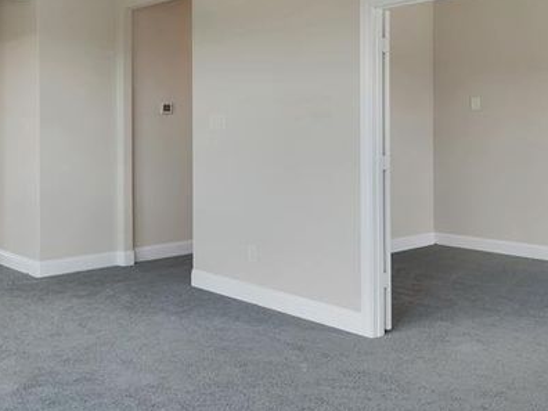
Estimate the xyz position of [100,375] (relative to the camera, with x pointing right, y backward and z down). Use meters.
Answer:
(-0.92, -3.49, 0.89)

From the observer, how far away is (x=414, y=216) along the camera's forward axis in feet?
24.0

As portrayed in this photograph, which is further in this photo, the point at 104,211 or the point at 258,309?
the point at 104,211

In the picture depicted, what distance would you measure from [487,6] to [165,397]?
549cm

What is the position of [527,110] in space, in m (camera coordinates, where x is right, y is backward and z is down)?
(2.47, -6.86, -0.97)

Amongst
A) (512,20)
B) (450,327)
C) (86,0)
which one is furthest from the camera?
(512,20)

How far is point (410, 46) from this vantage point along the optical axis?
7122 mm

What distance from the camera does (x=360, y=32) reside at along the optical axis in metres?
4.13

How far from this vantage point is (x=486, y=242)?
7239mm

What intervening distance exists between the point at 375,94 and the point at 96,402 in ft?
7.89

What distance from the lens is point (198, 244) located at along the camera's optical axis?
542cm

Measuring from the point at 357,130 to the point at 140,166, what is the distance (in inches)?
108

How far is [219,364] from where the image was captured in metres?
3.73

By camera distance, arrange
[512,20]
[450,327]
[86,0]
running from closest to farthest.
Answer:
[450,327] → [86,0] → [512,20]

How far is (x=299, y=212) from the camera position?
464 cm

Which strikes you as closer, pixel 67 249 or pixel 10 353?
pixel 10 353

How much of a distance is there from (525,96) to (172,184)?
360 centimetres

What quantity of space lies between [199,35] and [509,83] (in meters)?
3.41

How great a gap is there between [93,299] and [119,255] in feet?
3.98

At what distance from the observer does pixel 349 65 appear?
4.23 meters

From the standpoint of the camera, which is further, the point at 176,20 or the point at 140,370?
the point at 176,20

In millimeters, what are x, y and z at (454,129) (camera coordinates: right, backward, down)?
(1901, -7363, -841)

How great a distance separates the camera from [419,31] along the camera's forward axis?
722 cm
